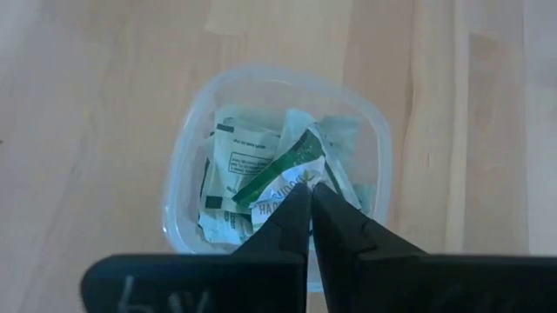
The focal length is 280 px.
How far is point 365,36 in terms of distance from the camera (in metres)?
0.197

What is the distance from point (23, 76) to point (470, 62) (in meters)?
0.286

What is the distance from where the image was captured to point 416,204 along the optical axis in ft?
0.577

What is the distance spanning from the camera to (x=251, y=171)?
0.119m

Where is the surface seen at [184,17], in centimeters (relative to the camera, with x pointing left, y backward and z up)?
(5.8, -17.6, 8.6)

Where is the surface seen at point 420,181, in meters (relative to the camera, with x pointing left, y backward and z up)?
(-0.092, -0.180, -0.016)

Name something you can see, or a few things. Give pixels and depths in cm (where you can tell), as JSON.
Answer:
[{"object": "clear tub", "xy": [188, 156]}, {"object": "green-striped packet", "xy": [287, 169], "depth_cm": 11.3}]

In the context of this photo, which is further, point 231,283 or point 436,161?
point 436,161

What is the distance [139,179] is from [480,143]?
219 millimetres

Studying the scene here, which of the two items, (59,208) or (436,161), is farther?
(436,161)

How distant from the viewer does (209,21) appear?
0.178 metres

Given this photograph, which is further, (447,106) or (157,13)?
(447,106)

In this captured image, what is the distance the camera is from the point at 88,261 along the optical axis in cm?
13.9

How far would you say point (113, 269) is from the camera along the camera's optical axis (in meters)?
0.034

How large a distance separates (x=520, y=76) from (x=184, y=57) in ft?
0.798

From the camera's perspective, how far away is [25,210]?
0.139m

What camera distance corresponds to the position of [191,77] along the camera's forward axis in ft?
0.552

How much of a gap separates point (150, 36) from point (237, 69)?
2.17 inches
